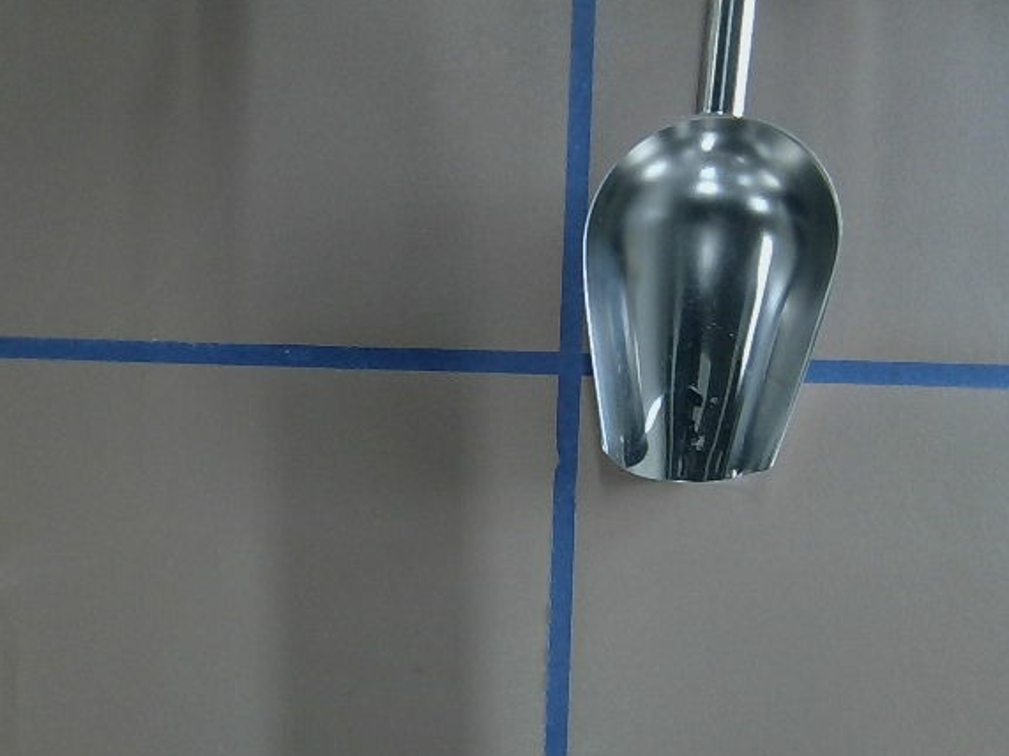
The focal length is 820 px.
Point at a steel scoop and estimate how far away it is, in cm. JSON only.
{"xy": [709, 301], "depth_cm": 31.7}
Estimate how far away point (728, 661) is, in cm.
35.3
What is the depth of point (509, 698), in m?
0.36
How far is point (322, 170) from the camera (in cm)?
36.4
